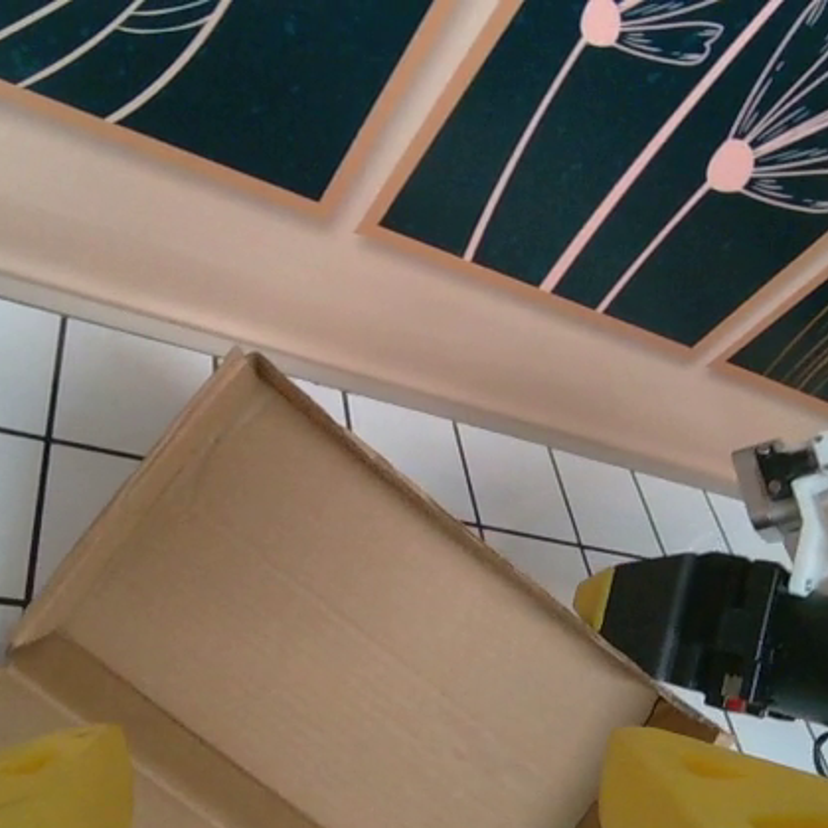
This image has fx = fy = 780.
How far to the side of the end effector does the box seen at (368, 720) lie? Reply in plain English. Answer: 0.4 cm to the right to line up with the box.
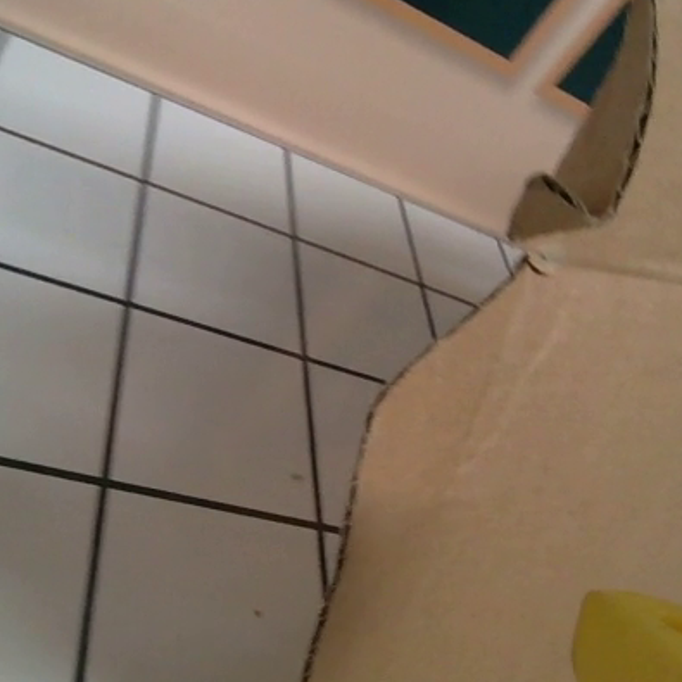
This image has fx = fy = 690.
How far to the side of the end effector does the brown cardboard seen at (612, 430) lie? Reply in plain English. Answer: 8.8 cm to the right to line up with the brown cardboard seen at (612, 430).
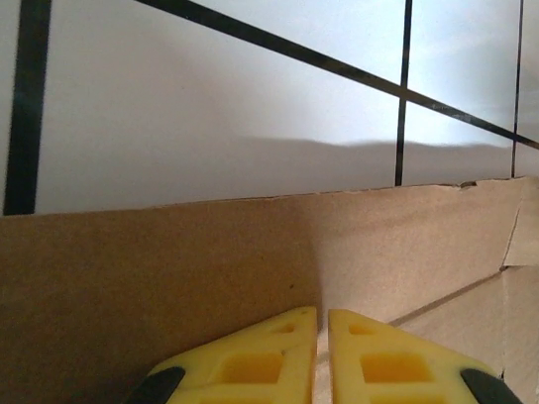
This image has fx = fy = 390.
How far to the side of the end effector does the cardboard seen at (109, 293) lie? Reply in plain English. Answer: 3.5 cm to the left to line up with the cardboard seen at (109, 293).
